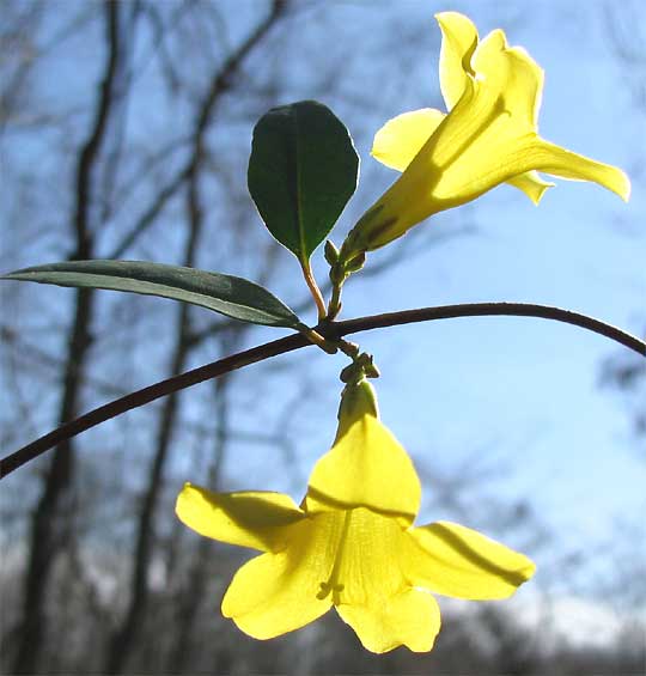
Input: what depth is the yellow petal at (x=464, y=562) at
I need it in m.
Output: Its depth is about 0.103 m.
